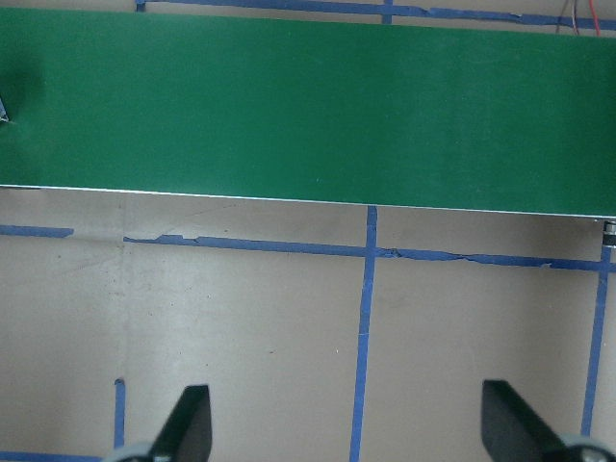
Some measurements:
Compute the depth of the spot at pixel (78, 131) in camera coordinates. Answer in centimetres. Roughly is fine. 38
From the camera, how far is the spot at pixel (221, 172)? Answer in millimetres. 379
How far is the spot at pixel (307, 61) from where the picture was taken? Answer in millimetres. 375
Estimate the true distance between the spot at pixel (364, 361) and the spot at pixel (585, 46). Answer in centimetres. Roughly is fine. 35
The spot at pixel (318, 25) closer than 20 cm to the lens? No
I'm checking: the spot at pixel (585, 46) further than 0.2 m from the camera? Yes
